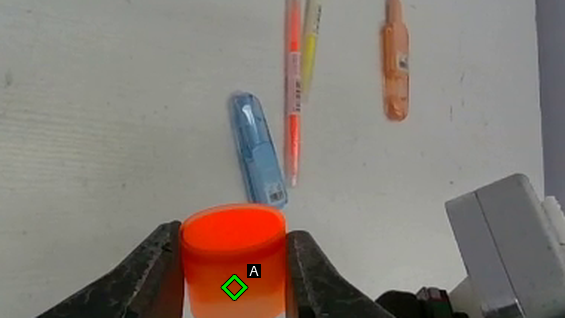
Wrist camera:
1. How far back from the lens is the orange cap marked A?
approx. 14.0 cm
